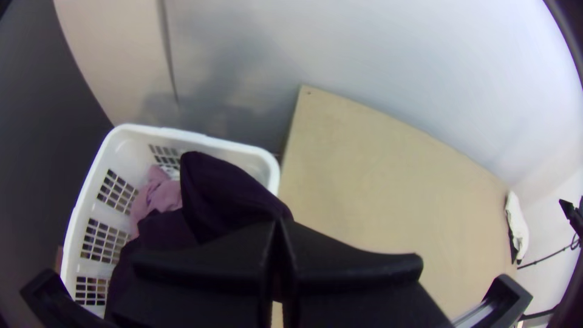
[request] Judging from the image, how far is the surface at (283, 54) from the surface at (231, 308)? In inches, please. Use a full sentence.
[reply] The real-world distance between the surface at (283, 54) and the surface at (231, 308) is approximately 21.3 inches.
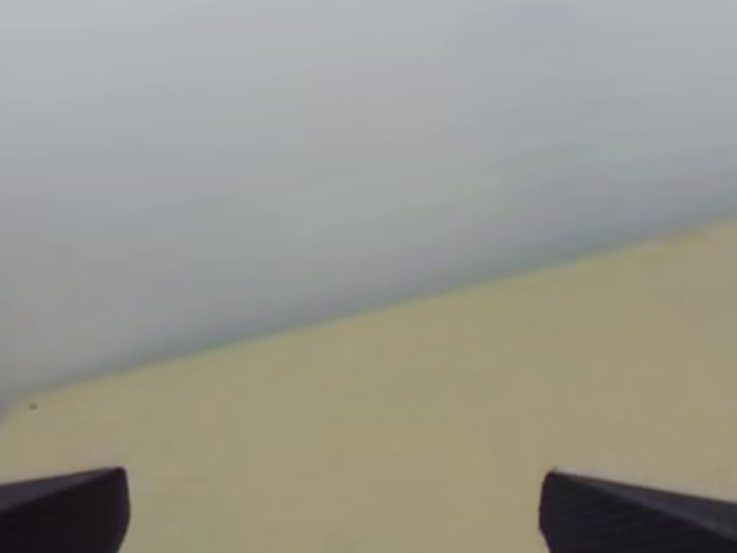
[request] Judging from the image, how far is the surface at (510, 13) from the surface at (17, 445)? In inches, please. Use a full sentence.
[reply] The real-world distance between the surface at (510, 13) and the surface at (17, 445) is approximately 20.0 inches.
